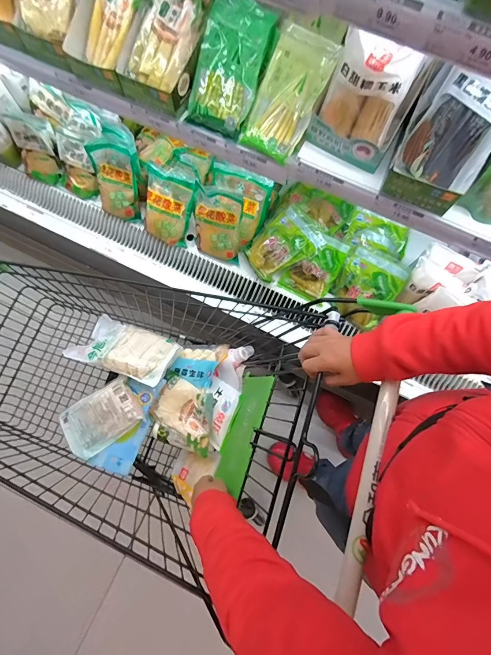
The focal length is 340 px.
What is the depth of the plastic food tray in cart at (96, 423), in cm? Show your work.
Edge pixels: (66, 442), (136, 397)
Actual span ≈ 20.6 cm
Apparent span = √((136 − 66)² + (442 − 397)²) = 83 px
Distance = focal length × actual span ÷ apparent span = 340 × 20.6 ÷ 83 = 84.4 cm
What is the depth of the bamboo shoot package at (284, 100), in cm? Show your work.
Edge pixels: (314, 32), (260, 151)
Actual span ≈ 26.5 cm
Apparent span = √((314 − 260)² + (151 − 32)²) = 131 px
Distance = focal length × actual span ÷ apparent span = 340 × 26.5 ÷ 131 = 68.8 cm
